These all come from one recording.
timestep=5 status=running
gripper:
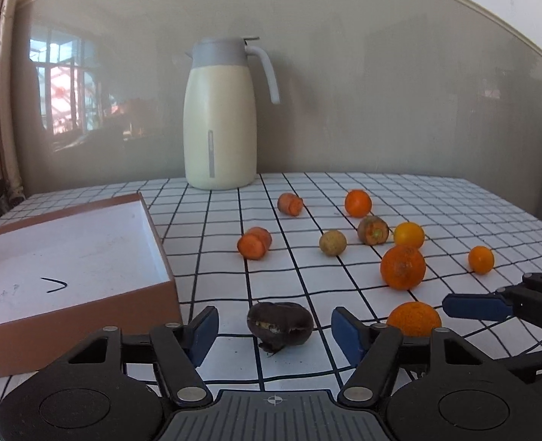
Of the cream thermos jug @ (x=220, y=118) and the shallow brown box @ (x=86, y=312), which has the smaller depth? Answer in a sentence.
The nearer to the camera, of the cream thermos jug @ (x=220, y=118) and the shallow brown box @ (x=86, y=312), is the shallow brown box.

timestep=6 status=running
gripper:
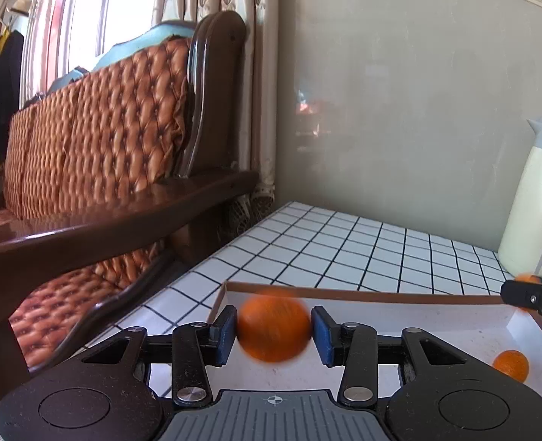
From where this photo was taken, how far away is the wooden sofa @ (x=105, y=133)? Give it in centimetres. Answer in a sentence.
Measured from the camera, the wooden sofa @ (x=105, y=133) is 55.7 cm away.

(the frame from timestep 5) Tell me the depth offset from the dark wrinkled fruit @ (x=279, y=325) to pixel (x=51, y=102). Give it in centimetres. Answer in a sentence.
The depth offset of pixel (x=51, y=102) relative to the dark wrinkled fruit @ (x=279, y=325) is 32.8 cm.

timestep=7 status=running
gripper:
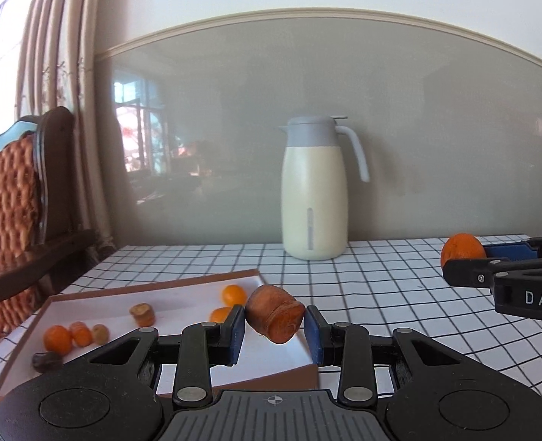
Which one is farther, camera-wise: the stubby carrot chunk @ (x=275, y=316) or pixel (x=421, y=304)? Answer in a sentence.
Comparing the stubby carrot chunk @ (x=275, y=316) with pixel (x=421, y=304), the object at greater depth is pixel (x=421, y=304).

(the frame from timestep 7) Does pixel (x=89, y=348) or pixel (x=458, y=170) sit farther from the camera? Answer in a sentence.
Of pixel (x=89, y=348) and pixel (x=458, y=170), the camera is farther from pixel (x=458, y=170).

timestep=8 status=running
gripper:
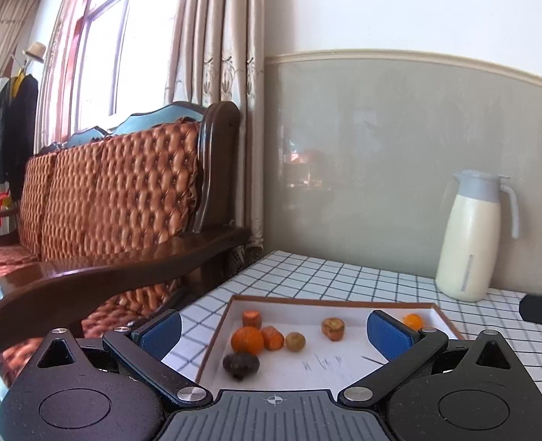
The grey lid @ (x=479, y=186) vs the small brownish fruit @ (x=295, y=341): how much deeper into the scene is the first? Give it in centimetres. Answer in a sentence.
The depth gap between the small brownish fruit @ (x=295, y=341) and the farther grey lid @ (x=479, y=186) is 10.5 cm.

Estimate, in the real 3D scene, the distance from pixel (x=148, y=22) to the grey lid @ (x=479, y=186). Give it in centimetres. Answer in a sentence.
The distance from pixel (x=148, y=22) to the grey lid @ (x=479, y=186) is 154.8 cm.

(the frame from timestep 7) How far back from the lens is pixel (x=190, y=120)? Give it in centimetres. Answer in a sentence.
The distance between the lens and pixel (x=190, y=120) is 64.7 cm.

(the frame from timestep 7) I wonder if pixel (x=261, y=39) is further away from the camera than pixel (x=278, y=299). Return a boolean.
true

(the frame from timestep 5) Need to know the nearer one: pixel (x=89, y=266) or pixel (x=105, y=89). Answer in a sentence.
Comparing pixel (x=89, y=266) and pixel (x=105, y=89), the smaller distance from the camera belongs to pixel (x=89, y=266).

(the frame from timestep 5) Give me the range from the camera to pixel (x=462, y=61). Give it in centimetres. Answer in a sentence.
Measured from the camera, pixel (x=462, y=61) is 57.0 cm away.

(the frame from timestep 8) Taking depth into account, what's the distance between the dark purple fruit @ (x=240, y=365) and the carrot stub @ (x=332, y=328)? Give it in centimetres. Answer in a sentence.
The dark purple fruit @ (x=240, y=365) and the carrot stub @ (x=332, y=328) are 15.2 cm apart.

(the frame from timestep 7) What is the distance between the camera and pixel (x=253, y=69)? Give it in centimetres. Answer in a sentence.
The depth of pixel (x=253, y=69) is 60.5 cm.

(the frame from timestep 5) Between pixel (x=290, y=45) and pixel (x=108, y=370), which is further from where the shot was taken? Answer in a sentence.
Comparing pixel (x=108, y=370) with pixel (x=290, y=45), the object at greater depth is pixel (x=290, y=45).

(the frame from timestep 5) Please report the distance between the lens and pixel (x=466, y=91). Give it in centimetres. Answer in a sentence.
From the look of it, pixel (x=466, y=91) is 60.7 cm from the camera.

